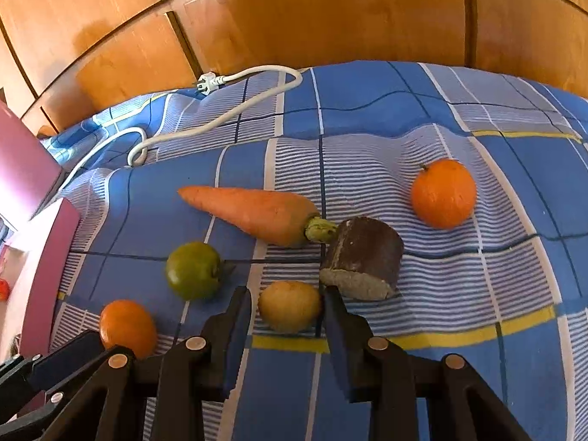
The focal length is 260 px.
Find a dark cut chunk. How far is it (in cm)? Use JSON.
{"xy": [362, 265], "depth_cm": 10.3}
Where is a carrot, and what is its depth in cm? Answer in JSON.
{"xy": [255, 213], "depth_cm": 14.6}
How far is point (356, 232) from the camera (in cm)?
11.2
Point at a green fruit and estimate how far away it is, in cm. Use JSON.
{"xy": [194, 270], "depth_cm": 12.9}
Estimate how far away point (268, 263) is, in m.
0.15
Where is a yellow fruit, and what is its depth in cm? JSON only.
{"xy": [289, 306], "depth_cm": 10.9}
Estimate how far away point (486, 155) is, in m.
0.15
